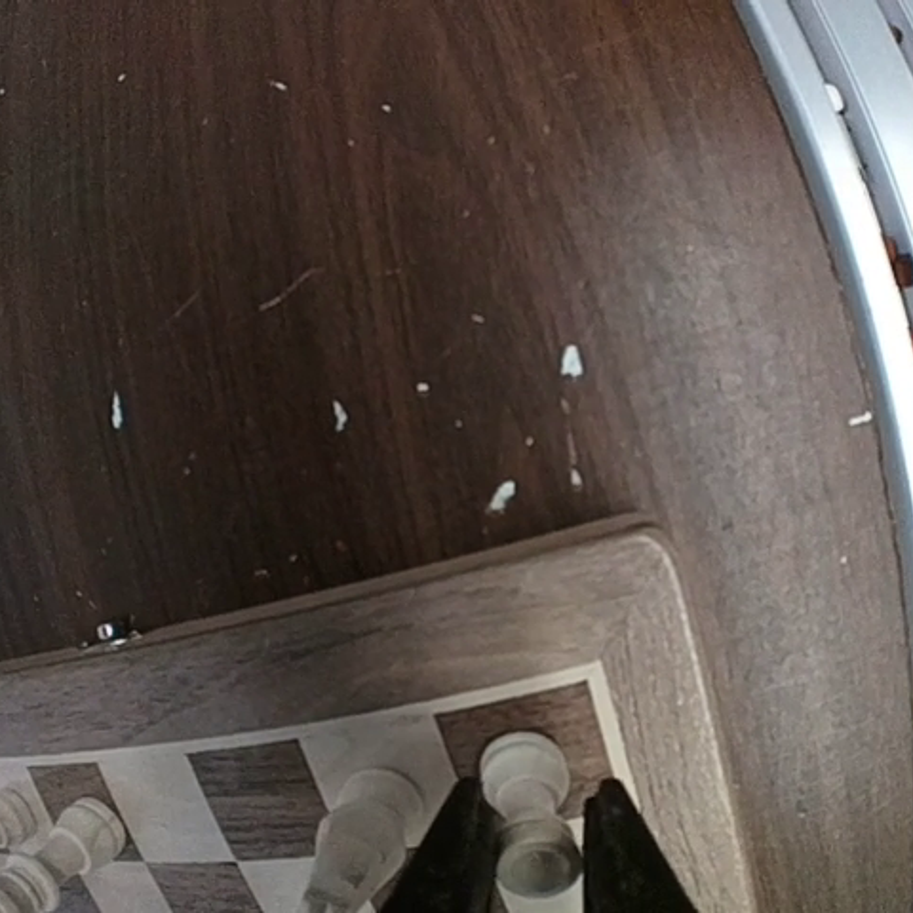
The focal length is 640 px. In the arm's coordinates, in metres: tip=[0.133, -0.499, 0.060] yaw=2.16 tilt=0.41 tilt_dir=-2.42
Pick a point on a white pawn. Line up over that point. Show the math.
White pawn: at (86, 837)
Going straight down, the gripper lands at: (539, 807)
Offset right in the image ≈ -0.109 m
Offset up in the image ≈ -0.035 m
Image right, in the arm's axes = (cos(yaw), sin(yaw)) = (cos(2.16), sin(2.16)) = (-0.556, 0.831)
Image up, in the arm's axes = (-sin(yaw), cos(yaw)) = (-0.831, -0.556)
Move = offset right · image right + offset up · image up = -0.109 · (-0.556, 0.831) + (-0.035) · (-0.831, -0.556) = (0.090, -0.071) m
Goal = tip + move = (0.133, -0.499) + (0.090, -0.071) = (0.223, -0.570) m
Length of the move = √(0.090² + (-0.071)²) = 0.115 m
Lined up before moving (within 0.02 m)? 0.115 ≥ 0.02, so no
